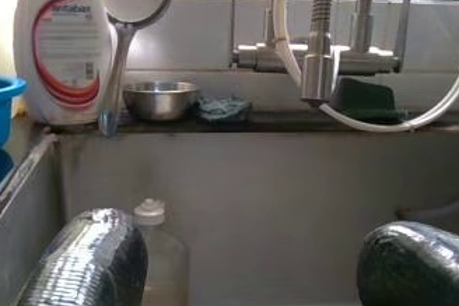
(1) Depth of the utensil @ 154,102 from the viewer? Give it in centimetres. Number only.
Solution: 58.3
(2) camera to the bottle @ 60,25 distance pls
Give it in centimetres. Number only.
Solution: 54.2
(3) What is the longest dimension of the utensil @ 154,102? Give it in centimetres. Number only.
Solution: 7.4
